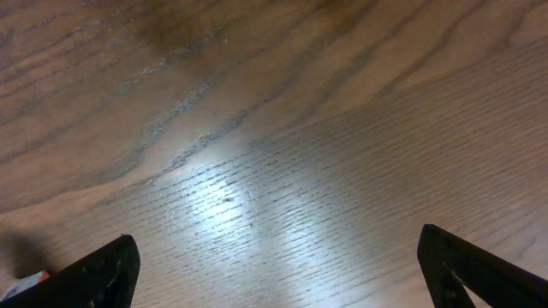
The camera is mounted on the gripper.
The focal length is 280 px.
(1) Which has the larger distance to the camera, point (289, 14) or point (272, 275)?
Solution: Point (272, 275).
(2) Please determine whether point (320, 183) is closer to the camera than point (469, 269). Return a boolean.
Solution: False
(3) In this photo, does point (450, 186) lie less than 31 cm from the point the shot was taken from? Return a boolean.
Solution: True
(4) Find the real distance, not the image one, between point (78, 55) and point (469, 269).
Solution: About 18.2 cm.
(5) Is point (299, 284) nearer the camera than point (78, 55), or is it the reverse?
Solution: Point (78, 55).
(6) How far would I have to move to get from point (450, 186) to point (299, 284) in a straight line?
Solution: About 13.3 cm.
